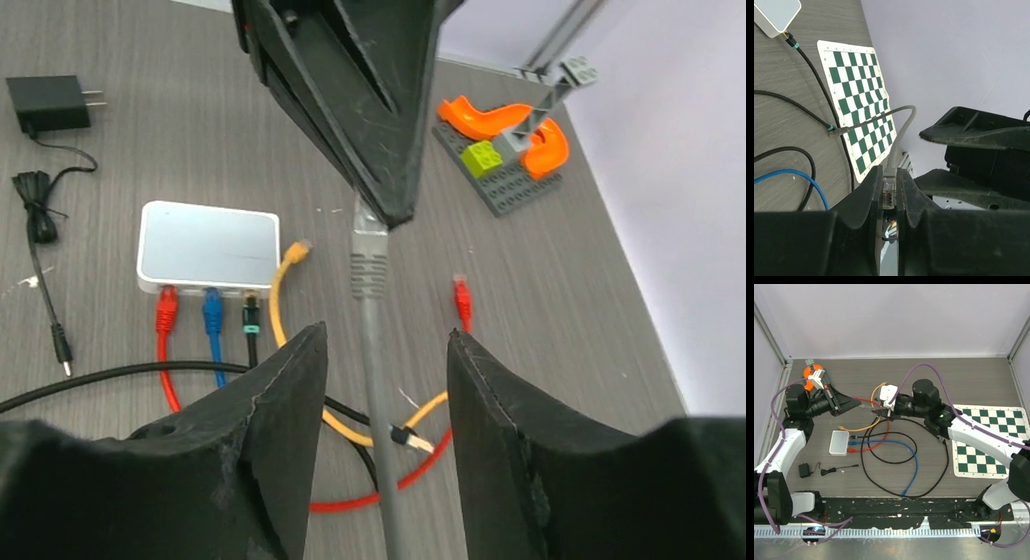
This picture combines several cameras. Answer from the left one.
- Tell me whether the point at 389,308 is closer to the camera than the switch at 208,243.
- No
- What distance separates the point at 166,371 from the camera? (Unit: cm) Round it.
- Around 35 centimeters
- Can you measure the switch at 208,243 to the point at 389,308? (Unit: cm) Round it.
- Around 16 centimeters
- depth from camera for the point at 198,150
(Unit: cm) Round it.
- Around 46 centimeters
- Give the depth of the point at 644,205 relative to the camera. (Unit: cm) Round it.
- Around 60 centimeters
